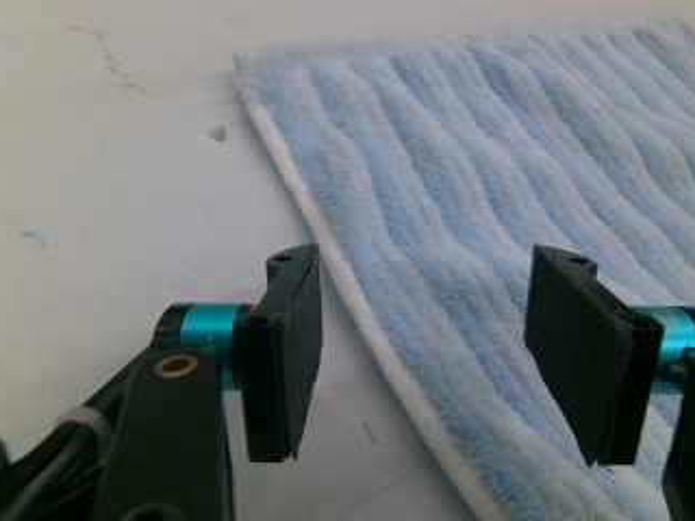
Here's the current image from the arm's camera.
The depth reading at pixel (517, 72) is 211 millimeters.
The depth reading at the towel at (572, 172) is 179 millimeters.
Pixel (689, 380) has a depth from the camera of 63 millimeters.
